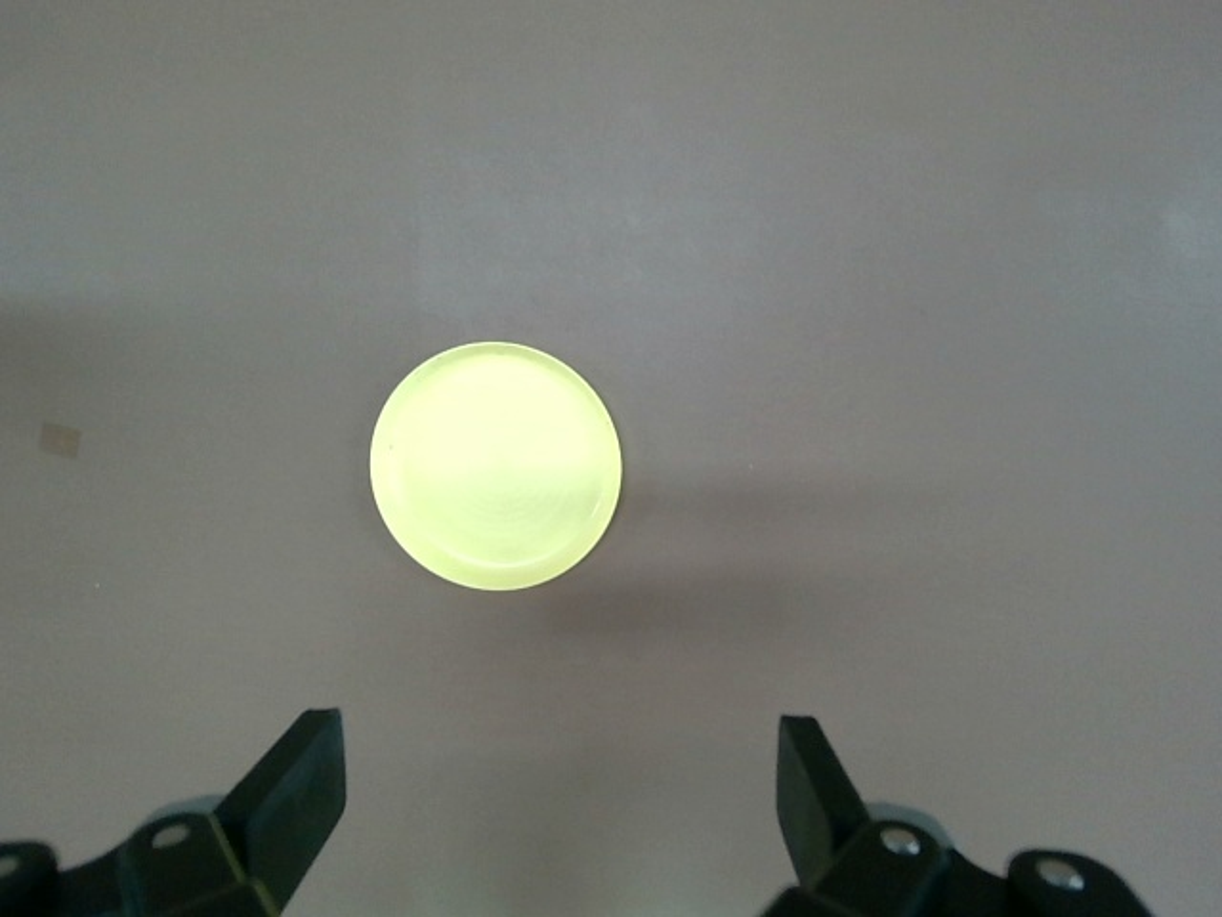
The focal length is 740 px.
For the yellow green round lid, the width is 0.188 metres.
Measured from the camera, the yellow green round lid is 0.561 metres away.
